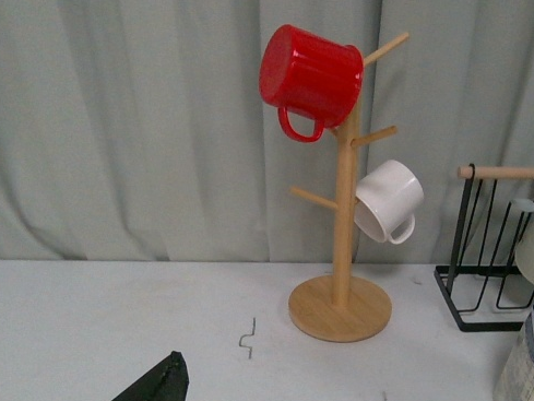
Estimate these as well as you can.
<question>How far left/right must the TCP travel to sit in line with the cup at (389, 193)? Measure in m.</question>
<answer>0.069 m to the right, more or less.</answer>
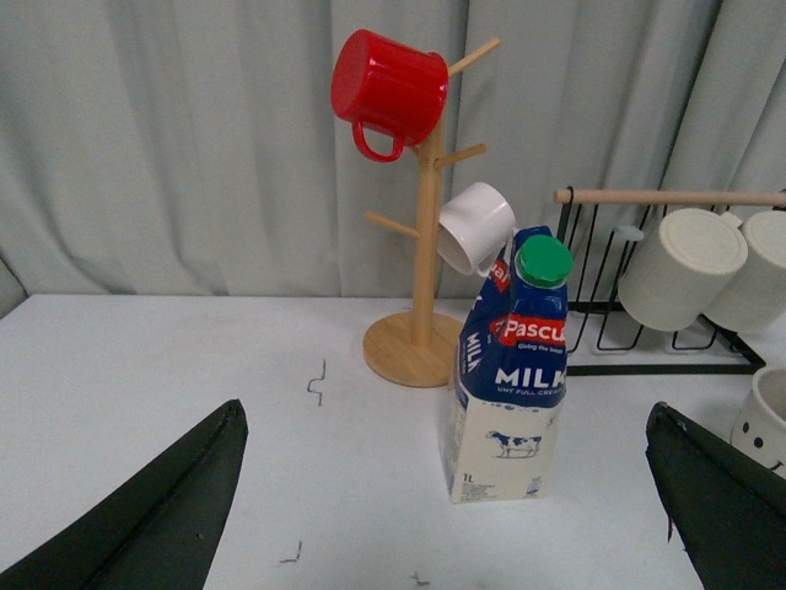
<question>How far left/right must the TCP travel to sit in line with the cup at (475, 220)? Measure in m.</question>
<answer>0.071 m to the right, more or less.</answer>
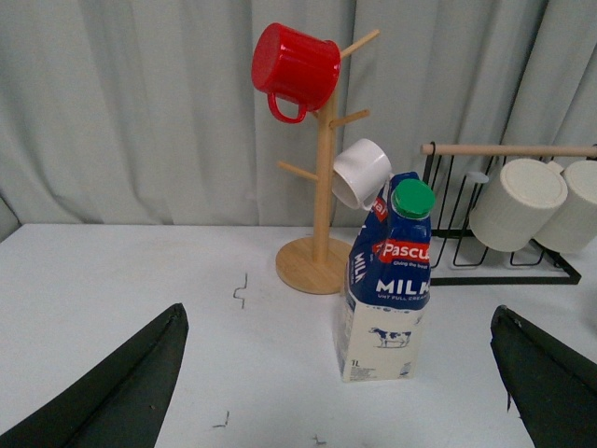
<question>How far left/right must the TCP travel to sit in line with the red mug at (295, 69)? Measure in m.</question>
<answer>0.011 m to the left, more or less.</answer>
